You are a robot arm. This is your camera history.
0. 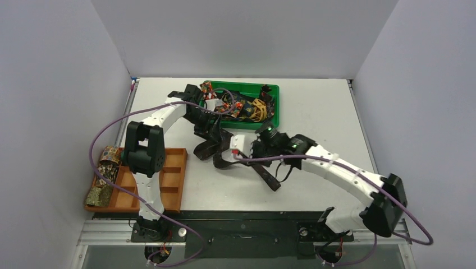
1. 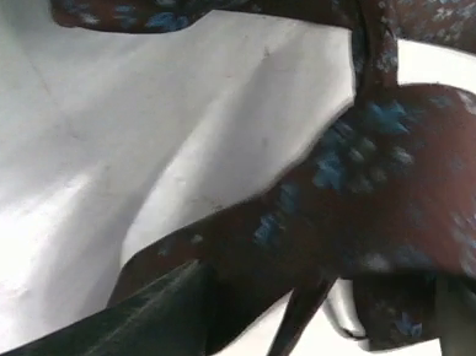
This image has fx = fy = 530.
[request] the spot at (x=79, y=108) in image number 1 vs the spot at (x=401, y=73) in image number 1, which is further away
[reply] The spot at (x=401, y=73) in image number 1.
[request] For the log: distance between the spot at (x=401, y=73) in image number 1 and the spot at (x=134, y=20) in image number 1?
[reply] Around 11.5 cm.
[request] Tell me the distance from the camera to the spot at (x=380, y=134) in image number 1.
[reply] Around 13.2 cm.
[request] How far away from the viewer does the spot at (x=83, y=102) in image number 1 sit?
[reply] Around 17.7 cm.
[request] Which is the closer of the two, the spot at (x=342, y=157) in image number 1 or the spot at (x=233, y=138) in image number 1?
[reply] The spot at (x=342, y=157) in image number 1.
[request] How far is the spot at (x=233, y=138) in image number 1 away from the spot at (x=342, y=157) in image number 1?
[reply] Around 7.1 cm.
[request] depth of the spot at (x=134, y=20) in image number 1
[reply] Around 16.0 cm.
